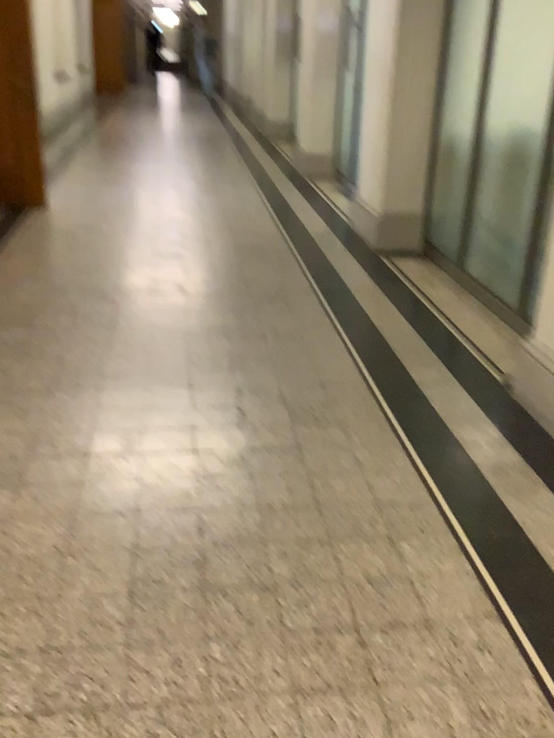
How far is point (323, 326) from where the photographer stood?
4.27 metres

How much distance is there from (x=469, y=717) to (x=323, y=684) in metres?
0.35

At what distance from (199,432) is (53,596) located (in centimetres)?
104

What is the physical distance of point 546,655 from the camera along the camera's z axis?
2000 millimetres

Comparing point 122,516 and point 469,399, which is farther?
point 469,399

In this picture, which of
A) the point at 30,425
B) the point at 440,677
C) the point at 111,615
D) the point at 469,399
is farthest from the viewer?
the point at 469,399

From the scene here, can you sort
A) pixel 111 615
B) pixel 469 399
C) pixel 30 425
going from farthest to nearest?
pixel 469 399, pixel 30 425, pixel 111 615

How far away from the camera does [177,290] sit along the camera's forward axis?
4.75m

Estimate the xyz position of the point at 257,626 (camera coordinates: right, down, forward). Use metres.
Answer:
(-0.05, 0.69, 2.08)

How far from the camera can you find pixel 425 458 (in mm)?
2962

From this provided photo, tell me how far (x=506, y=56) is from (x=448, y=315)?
1488 millimetres

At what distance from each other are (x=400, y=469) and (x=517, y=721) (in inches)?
45.8

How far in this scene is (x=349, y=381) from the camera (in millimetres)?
3578

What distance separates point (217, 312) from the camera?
443cm

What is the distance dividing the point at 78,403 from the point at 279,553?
1.31 meters

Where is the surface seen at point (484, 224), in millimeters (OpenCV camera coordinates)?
(1267, -885, 4738)

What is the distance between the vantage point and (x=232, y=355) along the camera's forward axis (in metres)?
3.84

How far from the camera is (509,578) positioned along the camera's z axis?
2.29 m

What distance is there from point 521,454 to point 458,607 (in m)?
1.01

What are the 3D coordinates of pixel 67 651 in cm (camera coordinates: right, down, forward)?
(-53, 71, 197)

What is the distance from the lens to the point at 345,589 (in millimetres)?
2226

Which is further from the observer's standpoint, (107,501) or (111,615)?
(107,501)

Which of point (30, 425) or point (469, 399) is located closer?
point (30, 425)
